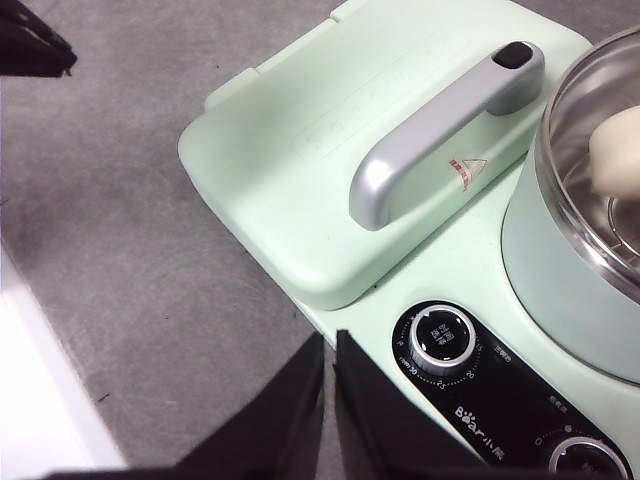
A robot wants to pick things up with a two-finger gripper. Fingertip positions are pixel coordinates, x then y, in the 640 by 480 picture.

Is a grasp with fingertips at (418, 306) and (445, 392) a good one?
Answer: Yes

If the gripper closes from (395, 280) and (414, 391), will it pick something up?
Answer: No

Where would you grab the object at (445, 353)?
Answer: [[419, 293], [458, 405]]

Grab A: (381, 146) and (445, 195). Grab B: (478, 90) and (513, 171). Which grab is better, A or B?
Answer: A

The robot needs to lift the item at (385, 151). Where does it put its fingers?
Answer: [[385, 125], [489, 182]]

